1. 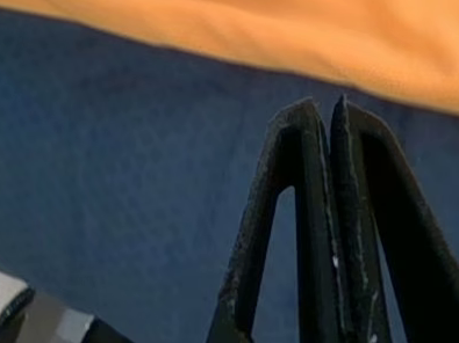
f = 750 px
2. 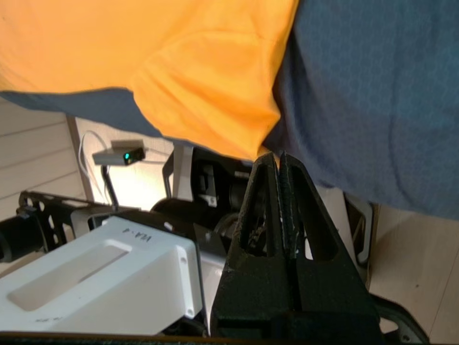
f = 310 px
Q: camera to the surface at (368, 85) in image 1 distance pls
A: 0.231m
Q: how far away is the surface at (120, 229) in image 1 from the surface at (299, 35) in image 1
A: 0.119m
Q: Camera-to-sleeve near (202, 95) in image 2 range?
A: 0.277m
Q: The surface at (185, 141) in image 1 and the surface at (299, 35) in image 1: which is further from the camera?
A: the surface at (185, 141) in image 1
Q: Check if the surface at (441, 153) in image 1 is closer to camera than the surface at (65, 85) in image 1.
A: yes
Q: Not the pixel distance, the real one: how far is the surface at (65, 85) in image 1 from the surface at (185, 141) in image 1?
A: 0.063m
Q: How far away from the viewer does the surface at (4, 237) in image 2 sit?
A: 0.611m
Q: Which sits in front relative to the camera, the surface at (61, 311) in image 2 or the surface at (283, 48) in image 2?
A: the surface at (283, 48) in image 2
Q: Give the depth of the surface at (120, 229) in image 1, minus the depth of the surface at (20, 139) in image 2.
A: -1.023m
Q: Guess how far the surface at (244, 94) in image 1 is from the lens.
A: 0.270m
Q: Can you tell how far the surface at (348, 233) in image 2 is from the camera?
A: 0.627m
